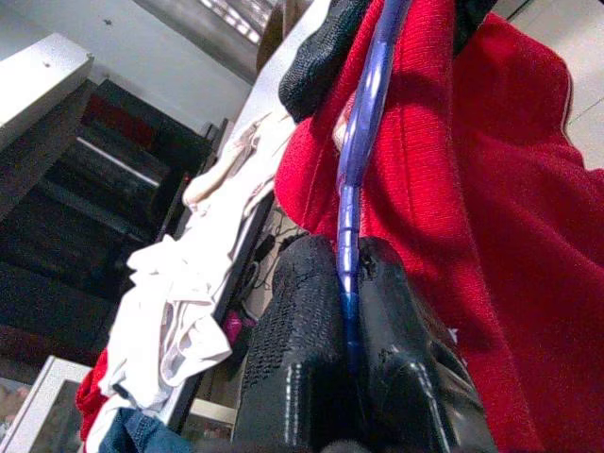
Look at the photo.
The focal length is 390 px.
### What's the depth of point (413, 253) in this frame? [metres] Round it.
0.10 m

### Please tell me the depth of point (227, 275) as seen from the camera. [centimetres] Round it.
59 cm

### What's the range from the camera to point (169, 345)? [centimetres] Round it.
56 cm

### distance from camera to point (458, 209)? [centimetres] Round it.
10 cm

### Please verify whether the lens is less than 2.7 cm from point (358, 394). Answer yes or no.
No

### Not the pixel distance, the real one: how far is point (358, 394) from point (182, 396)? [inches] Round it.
21 in

